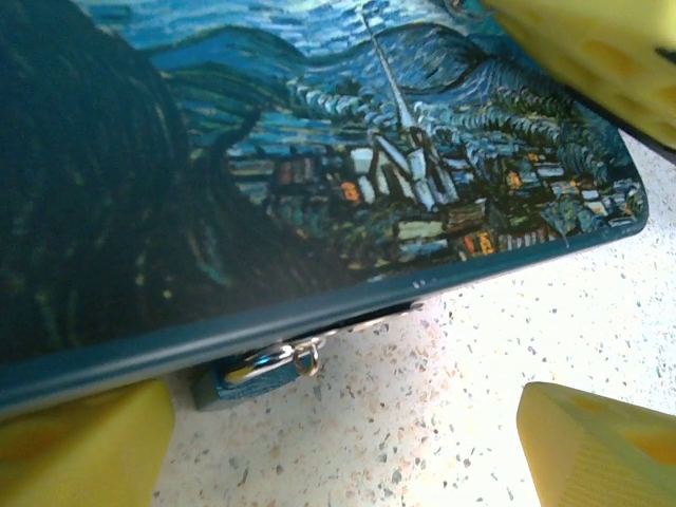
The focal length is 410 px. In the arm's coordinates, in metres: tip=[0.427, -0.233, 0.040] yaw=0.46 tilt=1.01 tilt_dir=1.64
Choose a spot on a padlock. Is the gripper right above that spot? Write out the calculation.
Padlock: pixel (238, 378)
Going straight down, the gripper lands at: (294, 410)
Error right in the picture ≈ -0.022 m
Error up in the picture ≈ 0.004 m
Picture right, in the arm's axes = (cos(yaw), sin(yaw)) = (cos(0.46), sin(0.46)) = (0.896, 0.444)
Picture up, in the arm's axes = (-sin(yaw), cos(yaw)) = (-0.444, 0.896)
Move = error right × picture right + error up × picture up = -0.022 × (0.896, 0.444) + 0.004 × (-0.444, 0.896) = (-0.021, -0.006) m
New position = tip + move = (0.427, -0.233) + (-0.021, -0.006) = (0.406, -0.239) m
Distance to move = √((-0.021)² + (-0.006)²) = 0.022 m
Lined up (within 0.02 m)? 0.022 ≥ 0.02, so no
